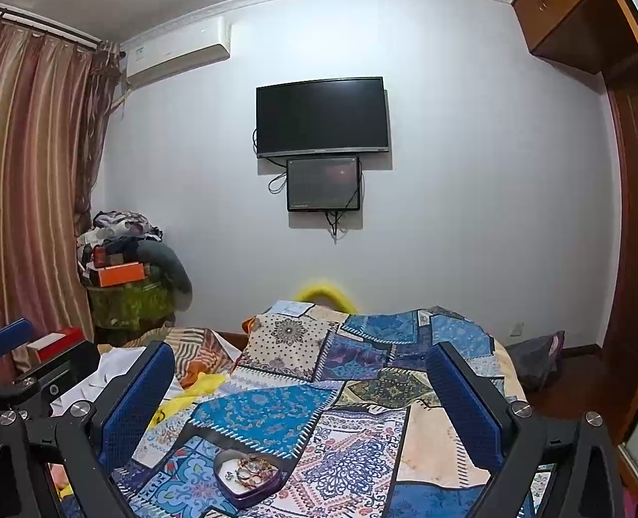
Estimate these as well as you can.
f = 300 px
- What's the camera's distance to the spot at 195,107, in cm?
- Around 169.7cm
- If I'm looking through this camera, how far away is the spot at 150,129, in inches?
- Around 69.8in
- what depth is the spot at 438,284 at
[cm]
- Around 162.6cm
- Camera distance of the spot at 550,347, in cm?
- Around 127.2cm
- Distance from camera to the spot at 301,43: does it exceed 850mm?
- Yes
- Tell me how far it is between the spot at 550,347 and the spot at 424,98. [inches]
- Around 62.0in
